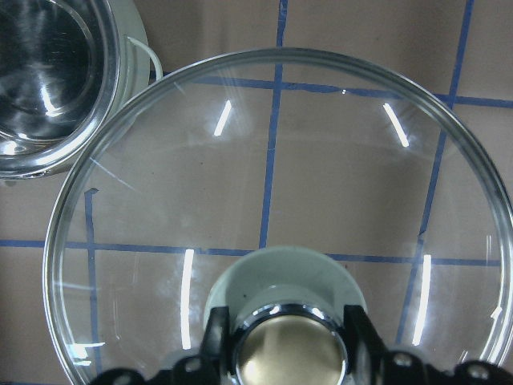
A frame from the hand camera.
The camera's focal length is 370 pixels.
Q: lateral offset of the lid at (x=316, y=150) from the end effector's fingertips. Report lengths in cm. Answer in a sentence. Lining my fingers up with the lid at (x=316, y=150) takes a sideways move of 6.5 cm right.
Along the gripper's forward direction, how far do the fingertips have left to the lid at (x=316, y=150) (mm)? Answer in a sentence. The along-axis distance from the fingertips to the lid at (x=316, y=150) works out to 355 mm.
